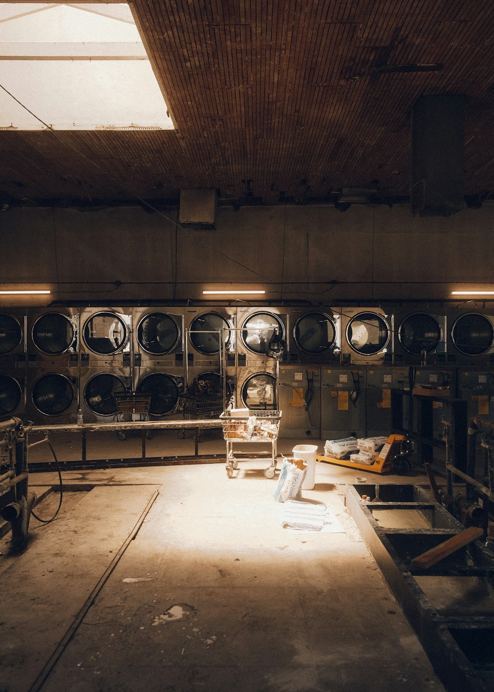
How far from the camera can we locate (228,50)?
385 centimetres

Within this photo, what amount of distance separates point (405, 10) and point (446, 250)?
559 centimetres

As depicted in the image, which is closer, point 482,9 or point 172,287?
point 482,9

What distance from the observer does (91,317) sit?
755 centimetres

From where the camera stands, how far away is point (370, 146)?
5.82 m

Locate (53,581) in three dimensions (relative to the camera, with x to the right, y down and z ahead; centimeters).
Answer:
(-126, 153, 275)

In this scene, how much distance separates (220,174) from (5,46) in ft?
11.2

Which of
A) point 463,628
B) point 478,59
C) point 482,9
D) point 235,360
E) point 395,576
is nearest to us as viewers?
point 463,628

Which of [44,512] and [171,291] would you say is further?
[171,291]

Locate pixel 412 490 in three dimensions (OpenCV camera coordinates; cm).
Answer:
(168, 147, 430)

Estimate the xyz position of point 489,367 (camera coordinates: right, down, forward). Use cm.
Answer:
(368, 32, 643)

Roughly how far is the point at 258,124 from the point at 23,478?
15.2 feet

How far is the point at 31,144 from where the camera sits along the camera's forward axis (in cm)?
572

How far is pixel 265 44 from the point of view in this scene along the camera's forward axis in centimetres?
377

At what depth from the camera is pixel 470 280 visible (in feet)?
26.9

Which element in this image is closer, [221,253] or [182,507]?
[182,507]

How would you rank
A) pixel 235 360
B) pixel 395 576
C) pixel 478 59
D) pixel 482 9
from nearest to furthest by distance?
1. pixel 395 576
2. pixel 482 9
3. pixel 478 59
4. pixel 235 360

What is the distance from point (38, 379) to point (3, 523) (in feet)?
14.1

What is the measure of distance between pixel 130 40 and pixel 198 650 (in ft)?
16.4

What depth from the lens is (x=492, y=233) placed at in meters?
8.16

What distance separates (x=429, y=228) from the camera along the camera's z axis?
27.0 ft

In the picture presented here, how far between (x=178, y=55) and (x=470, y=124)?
370cm

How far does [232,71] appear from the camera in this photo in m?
4.18
